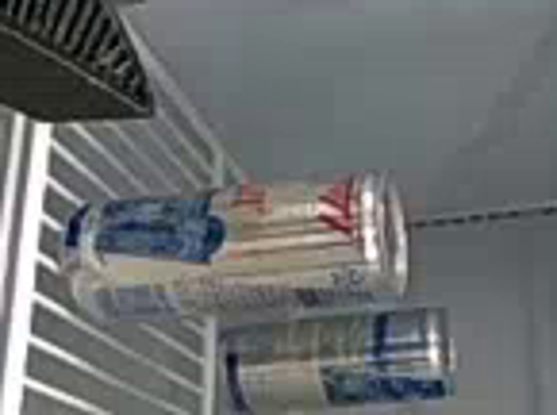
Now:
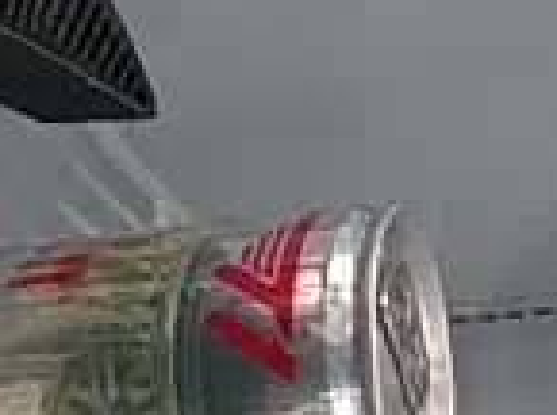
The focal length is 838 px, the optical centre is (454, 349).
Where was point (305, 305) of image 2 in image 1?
[354, 211]
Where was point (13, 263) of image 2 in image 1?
[230, 194]
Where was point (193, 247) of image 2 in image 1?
[307, 189]
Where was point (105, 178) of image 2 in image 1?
[180, 134]
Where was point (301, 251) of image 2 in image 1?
[351, 191]
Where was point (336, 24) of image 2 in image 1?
[333, 51]
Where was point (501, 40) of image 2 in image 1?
[427, 60]
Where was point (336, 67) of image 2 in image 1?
[330, 72]
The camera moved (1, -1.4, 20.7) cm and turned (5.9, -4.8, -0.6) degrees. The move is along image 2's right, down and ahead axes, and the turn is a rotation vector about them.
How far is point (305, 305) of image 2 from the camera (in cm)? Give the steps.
Match in image 1: (354, 211)
Lens distortion: small
Corrected for the turn = (354, 211) rotated by (-5.9, 4.8, 0.6) degrees = (426, 298)
Parallax in x = 426 - 305 = 121 px
Pixels from centre = 426 - 454 = -28 px
Depth = (focal length * move right - pixels from centre * move ahead) / parallax = (838 * 1 - (-28) * 20.7) / 121 = (838 - (-579.6)) / 121 = 1417.6 / 121 = 11.7 cm
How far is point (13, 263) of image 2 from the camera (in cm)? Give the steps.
Match in image 1: (230, 194)
Lens distortion: small
Corrected for the turn = (230, 194) rotated by (-5.9, 4.8, 0.6) degrees = (307, 282)
Parallax in x = 307 - 13 = 294 px
Pixels from centre = 307 - 454 = -147 px
Depth = (focal length * move right - pixels from centre * move ahead) / parallax = (838 * 1 - (-147) * 20.7) / 294 = (838 - (-3042.9)) / 294 = 3880.9 / 294 = 13.2 cm
